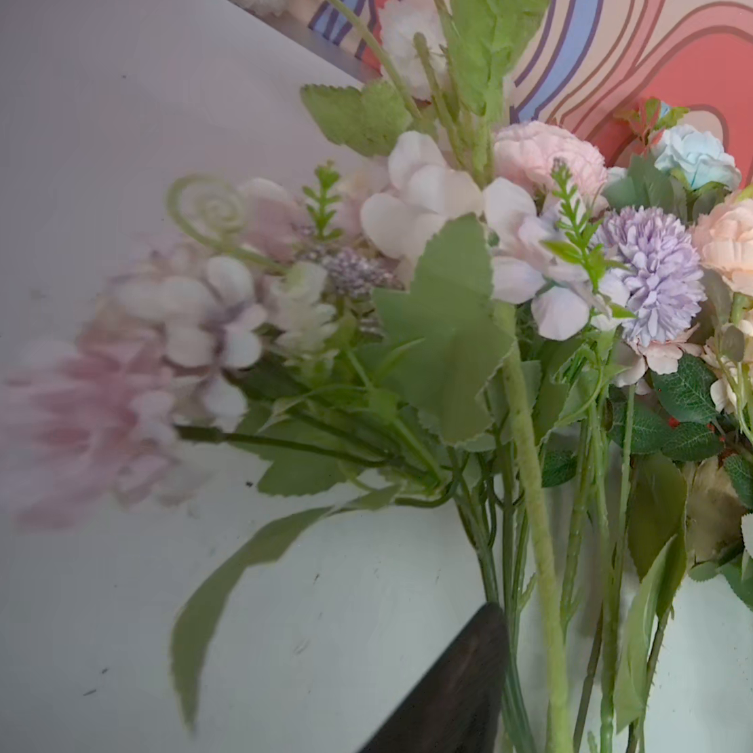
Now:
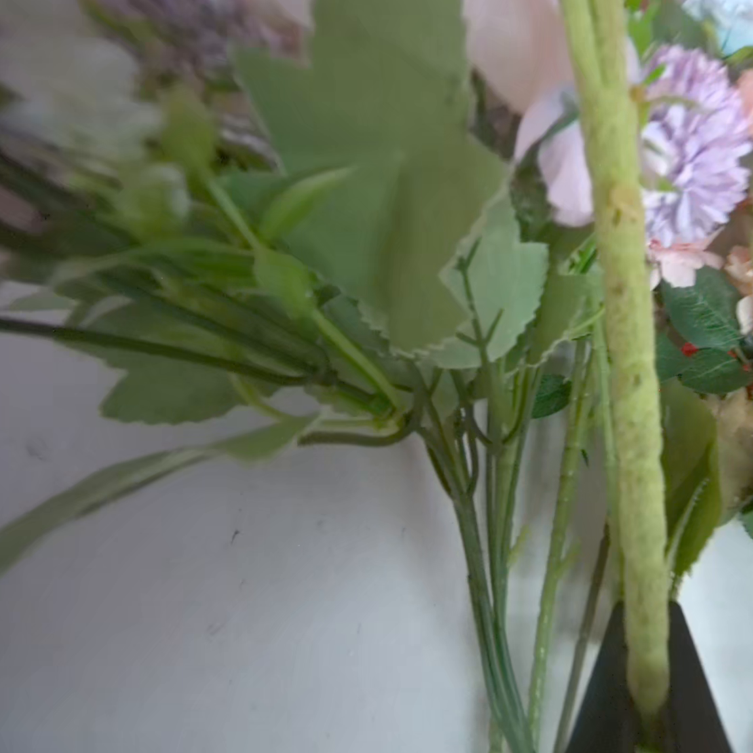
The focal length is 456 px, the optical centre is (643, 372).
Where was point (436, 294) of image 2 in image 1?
[473, 409]
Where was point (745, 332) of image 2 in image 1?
[719, 409]
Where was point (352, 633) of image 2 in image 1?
[394, 659]
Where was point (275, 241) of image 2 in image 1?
[380, 383]
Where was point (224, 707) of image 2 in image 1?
[301, 711]
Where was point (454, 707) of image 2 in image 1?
hidden
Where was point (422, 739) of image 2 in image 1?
hidden
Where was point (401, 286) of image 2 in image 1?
[451, 403]
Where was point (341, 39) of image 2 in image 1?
[429, 279]
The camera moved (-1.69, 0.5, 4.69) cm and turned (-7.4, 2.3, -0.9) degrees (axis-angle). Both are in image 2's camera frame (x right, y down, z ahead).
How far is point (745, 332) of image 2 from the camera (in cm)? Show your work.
Same point in image 1: (719, 409)
Lens distortion: small
Corrected for the turn = (719, 409) rotated by (7.4, -2.3, 0.9) degrees = (700, 351)
Shift in x = 700 - 745 = -45 px
Pixels from centre = 700 - 643 = 57 px
Depth = (focal length * move right - pixels from centre * move ahead) / shift = (456 * (-1.69) - 57 * 4.69) / (-45) = (-770.64 - 267.33) / (-45) = -1037.97 / (-45) = 23.1 cm
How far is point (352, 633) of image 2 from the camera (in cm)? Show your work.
Same point in image 1: (394, 659)
Lens distortion: small, but non-square pixels can throw off triangulation
Depth ~ 14.0 cm
